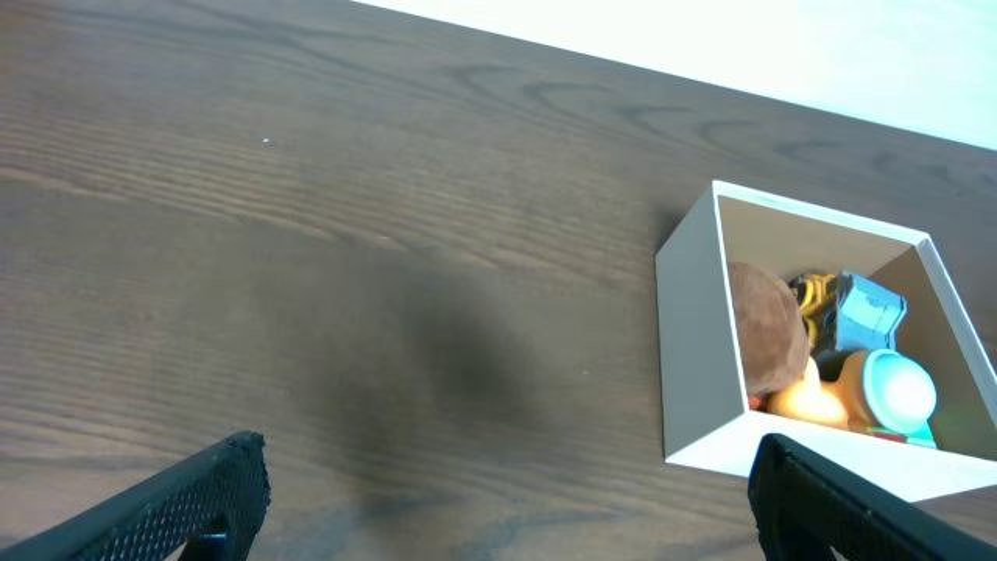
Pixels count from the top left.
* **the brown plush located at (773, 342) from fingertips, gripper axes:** Right 18.3 cm; down 11.3 cm; forward 21.6 cm
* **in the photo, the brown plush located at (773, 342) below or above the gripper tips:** Above
